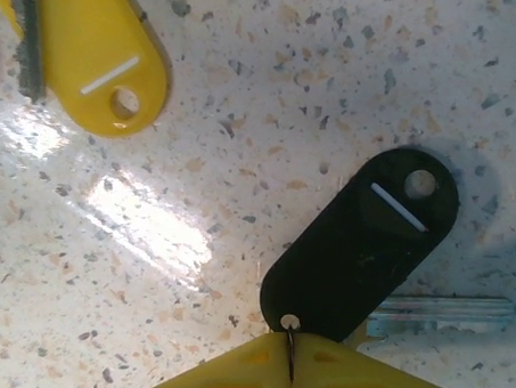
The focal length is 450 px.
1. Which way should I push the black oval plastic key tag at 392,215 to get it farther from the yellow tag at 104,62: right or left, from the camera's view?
Right
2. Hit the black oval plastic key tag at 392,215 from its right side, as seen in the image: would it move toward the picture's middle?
Yes
